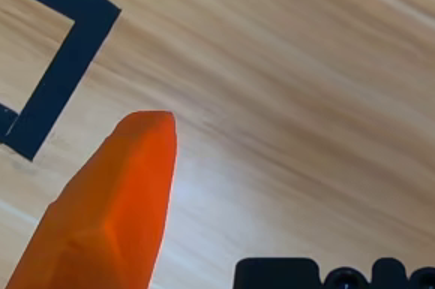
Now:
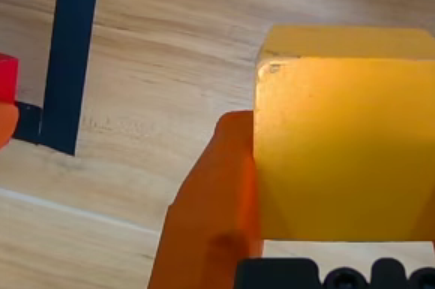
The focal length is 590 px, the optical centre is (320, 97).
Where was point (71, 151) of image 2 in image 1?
[30, 157]
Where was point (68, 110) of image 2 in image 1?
[42, 122]
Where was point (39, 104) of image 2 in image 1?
[18, 110]
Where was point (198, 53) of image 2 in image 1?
[170, 109]
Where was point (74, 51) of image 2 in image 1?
[66, 77]
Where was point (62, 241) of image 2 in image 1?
out of view
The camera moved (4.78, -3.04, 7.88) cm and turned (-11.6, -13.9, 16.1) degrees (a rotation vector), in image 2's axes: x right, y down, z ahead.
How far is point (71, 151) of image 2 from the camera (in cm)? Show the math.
Same point in image 1: (30, 157)
Lens distortion: small
With the camera's turn undone = (30, 157) rotated by (11.6, 13.9, -16.1) degrees = (201, 90)
Disparity in x = 201 - 71 = 130 px
Pixels from centre = 201 - 320 = -119 px
Depth = (focal length · move right - pixels from centre · move ahead) / disparity = (590 · 4.78 - (-119) · 7.88) / 130 = (2820.2 - (-937.72)) / 130 = 3757.92 / 130 = 28.9 cm
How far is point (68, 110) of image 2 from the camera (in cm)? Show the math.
Same point in image 1: (42, 122)
Lens distortion: small
With the camera's turn undone = (42, 122) rotated by (11.6, 13.9, -16.1) degrees = (200, 57)
Disparity in x = 200 - 68 = 132 px
Pixels from centre = 200 - 320 = -120 px
Depth = (focal length · move right - pixels from centre · move ahead) / disparity = (590 · 4.78 - (-120) · 7.88) / 132 = (2820.2 - (-945.6)) / 132 = 3765.8 / 132 = 28.5 cm
